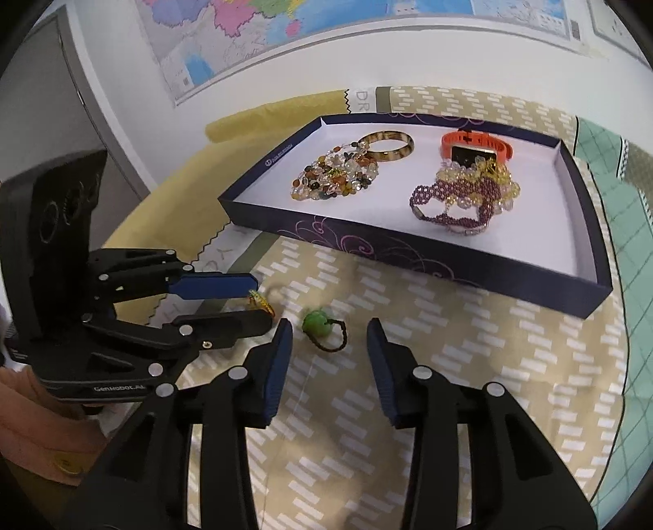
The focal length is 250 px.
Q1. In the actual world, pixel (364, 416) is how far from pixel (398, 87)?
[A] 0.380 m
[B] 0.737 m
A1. A

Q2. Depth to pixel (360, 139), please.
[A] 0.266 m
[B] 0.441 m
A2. A

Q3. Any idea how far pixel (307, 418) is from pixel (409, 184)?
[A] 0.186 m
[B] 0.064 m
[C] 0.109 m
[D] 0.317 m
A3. A

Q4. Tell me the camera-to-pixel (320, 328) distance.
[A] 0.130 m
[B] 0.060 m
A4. A

